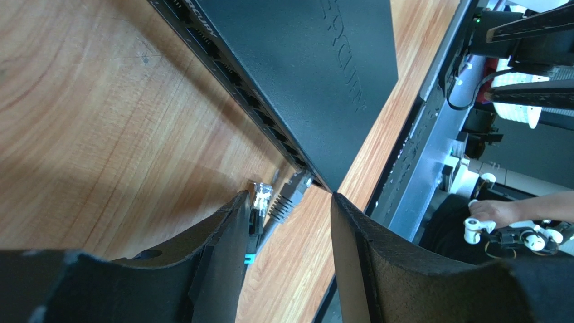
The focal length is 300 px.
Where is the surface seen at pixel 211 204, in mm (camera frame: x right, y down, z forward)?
(-36, 21, 142)

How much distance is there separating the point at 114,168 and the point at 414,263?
95 millimetres

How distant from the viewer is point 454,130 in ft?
2.510

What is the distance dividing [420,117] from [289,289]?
300 mm

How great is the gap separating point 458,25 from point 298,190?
38.1 centimetres

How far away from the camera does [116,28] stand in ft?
0.280

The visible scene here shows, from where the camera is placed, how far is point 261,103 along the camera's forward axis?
0.113 m

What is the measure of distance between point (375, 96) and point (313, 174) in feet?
0.230

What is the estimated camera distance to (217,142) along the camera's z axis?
131mm

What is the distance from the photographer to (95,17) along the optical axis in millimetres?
80

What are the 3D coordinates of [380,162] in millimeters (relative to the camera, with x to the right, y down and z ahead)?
(109, 1, 343)

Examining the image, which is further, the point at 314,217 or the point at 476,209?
the point at 476,209

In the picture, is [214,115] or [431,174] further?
[431,174]

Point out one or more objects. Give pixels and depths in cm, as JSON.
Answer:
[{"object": "grey plug", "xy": [292, 195], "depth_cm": 17.0}, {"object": "black boot", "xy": [256, 224], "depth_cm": 15.9}]

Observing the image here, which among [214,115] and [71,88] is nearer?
[71,88]

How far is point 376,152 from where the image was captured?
0.321 metres

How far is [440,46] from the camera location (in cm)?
38.6

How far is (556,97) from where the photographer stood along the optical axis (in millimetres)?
132
